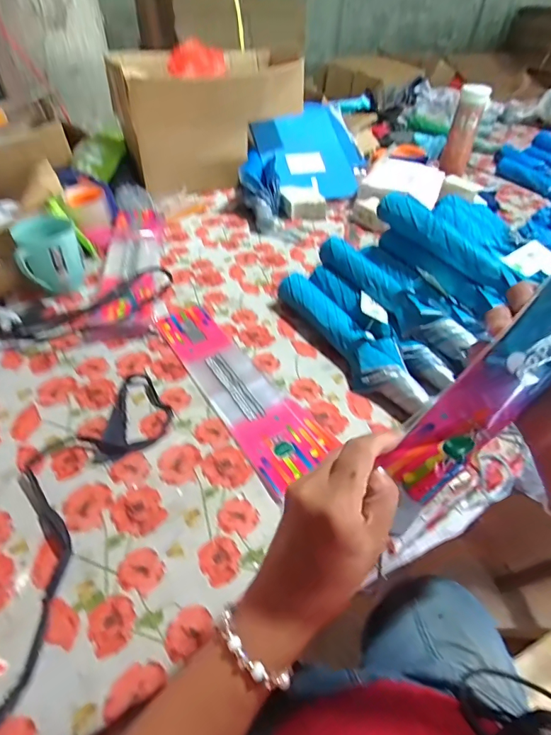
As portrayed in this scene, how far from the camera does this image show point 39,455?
0.431m

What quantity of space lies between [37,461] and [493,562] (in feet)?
3.585

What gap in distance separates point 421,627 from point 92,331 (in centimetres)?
57.4

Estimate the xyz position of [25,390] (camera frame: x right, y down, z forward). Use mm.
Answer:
(-310, 29, 496)

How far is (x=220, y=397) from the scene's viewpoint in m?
0.501

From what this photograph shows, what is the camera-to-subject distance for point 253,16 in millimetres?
1324

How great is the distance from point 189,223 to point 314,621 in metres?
0.786

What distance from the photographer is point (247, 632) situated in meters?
0.240

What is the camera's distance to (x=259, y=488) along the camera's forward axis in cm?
41.6

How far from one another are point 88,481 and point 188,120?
0.756 m

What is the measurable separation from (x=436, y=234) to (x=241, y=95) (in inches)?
22.05

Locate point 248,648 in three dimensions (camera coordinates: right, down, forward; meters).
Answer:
(-0.016, 0.166, 0.237)

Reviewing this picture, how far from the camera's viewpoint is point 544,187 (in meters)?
1.036

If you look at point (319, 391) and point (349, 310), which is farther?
point (349, 310)

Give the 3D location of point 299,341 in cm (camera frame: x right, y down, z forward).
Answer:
(3.6, -3.8, 58.3)

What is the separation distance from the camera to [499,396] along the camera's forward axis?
0.250 metres

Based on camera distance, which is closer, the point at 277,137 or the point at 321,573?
the point at 321,573

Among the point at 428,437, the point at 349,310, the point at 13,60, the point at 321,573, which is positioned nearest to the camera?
the point at 321,573

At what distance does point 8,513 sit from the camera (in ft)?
1.270

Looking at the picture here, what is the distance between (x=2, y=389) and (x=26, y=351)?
6.9cm

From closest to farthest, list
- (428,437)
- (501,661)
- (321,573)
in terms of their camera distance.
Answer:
(321,573) → (428,437) → (501,661)

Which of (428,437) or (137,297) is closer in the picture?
(428,437)

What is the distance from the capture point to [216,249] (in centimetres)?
76.6
